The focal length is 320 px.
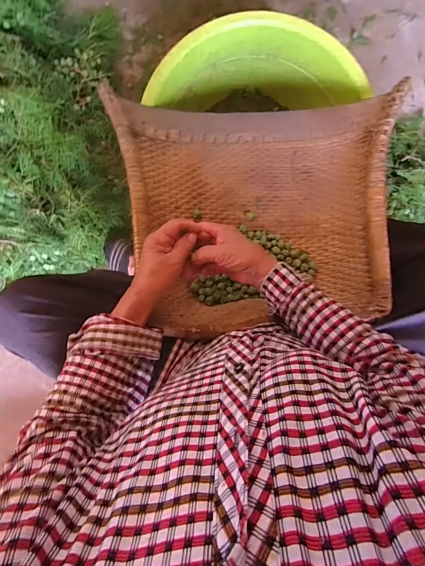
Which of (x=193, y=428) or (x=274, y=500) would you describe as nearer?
(x=274, y=500)

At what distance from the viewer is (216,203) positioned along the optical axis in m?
0.598

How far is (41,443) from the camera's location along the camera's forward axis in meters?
0.309

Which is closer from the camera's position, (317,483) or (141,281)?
(317,483)

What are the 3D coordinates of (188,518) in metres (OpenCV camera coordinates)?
(-0.015, 0.150, 0.200)

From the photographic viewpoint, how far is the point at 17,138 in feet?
2.220

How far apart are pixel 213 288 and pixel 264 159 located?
270mm

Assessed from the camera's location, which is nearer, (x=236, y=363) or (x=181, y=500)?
(x=181, y=500)

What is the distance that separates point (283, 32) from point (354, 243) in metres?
0.420

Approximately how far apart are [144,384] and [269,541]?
28.5 centimetres

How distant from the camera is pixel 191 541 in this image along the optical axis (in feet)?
0.612

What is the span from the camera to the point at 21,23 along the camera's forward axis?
2.199 ft

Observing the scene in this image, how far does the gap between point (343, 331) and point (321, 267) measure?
0.255 m

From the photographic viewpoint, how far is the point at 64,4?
2.540 feet

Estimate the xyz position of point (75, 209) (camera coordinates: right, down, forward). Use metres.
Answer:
(-0.319, -0.172, 0.733)

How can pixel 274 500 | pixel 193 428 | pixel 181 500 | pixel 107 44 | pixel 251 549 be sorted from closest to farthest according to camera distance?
1. pixel 251 549
2. pixel 274 500
3. pixel 181 500
4. pixel 193 428
5. pixel 107 44

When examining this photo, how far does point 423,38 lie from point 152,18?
0.688 metres

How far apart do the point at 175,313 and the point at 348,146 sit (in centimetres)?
43.7

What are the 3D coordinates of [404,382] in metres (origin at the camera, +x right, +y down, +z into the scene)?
(0.177, 0.092, 0.291)

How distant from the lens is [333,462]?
0.201 metres

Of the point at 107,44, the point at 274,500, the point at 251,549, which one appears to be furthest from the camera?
the point at 107,44

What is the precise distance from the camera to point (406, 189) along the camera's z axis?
75.4 centimetres

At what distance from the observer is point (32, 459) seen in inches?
11.37
